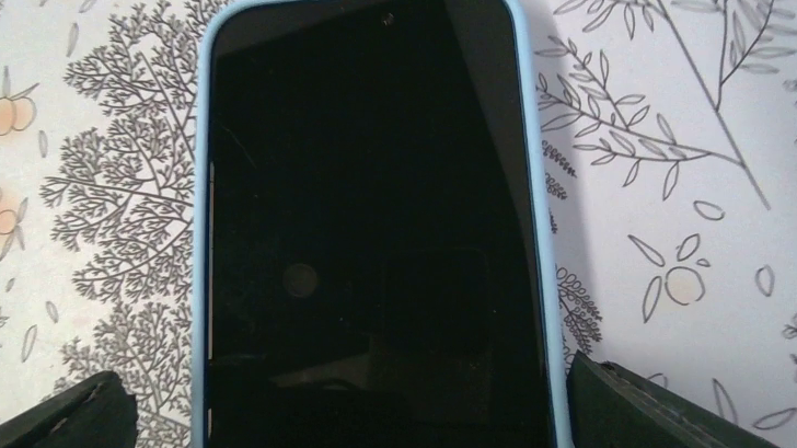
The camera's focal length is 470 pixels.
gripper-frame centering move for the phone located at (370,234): Right: 0.002 m; up: 0.026 m.
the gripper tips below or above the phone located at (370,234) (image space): Below.
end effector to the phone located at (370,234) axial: 0.020 m.
